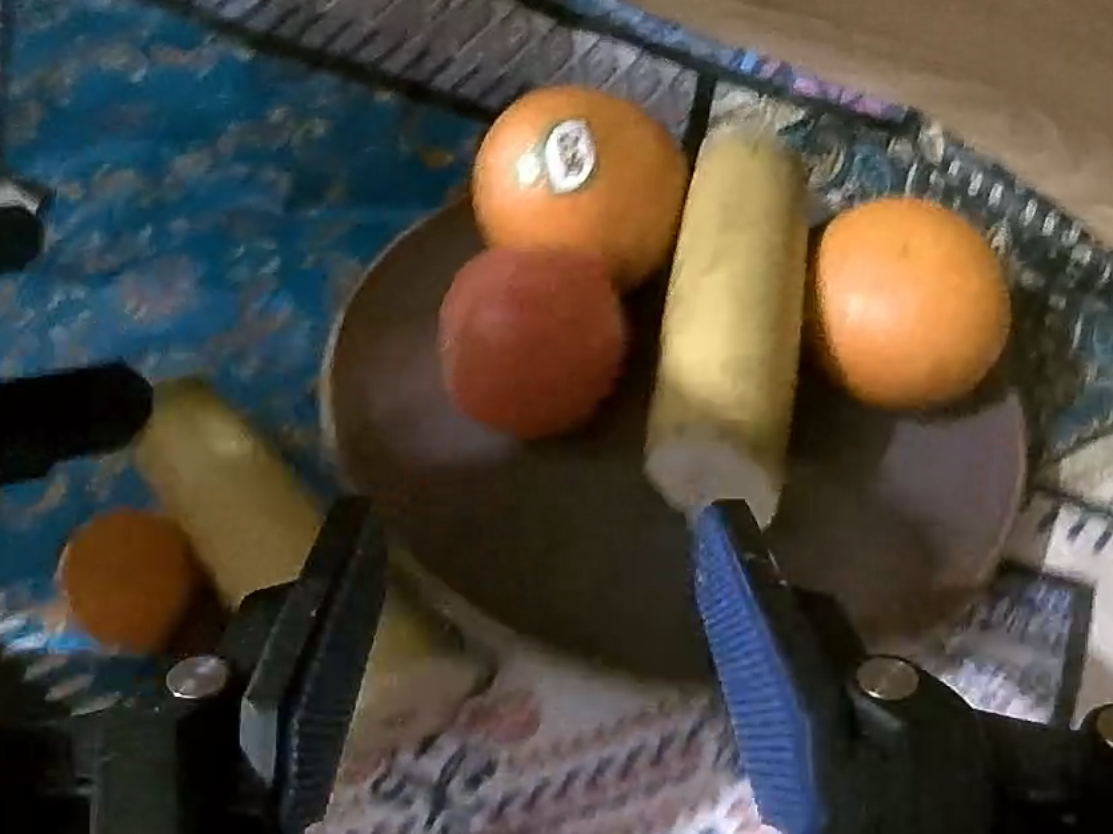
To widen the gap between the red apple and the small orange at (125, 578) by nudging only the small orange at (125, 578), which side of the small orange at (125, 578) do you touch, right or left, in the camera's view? right
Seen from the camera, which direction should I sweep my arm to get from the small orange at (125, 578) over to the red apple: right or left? right
